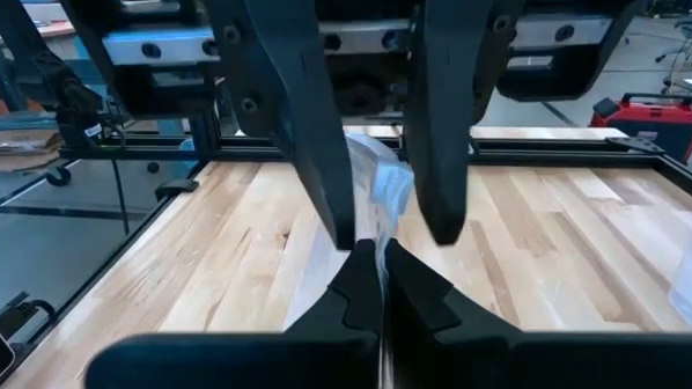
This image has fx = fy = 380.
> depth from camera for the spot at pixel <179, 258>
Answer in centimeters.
approx. 42.1 cm
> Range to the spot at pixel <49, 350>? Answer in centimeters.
approx. 31.5 cm
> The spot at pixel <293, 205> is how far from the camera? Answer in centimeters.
approx. 51.8 cm
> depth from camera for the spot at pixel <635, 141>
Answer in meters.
approx. 0.626 m
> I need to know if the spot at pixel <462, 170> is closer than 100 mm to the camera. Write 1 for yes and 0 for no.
1
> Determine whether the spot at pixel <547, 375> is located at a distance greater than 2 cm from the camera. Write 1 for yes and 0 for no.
1
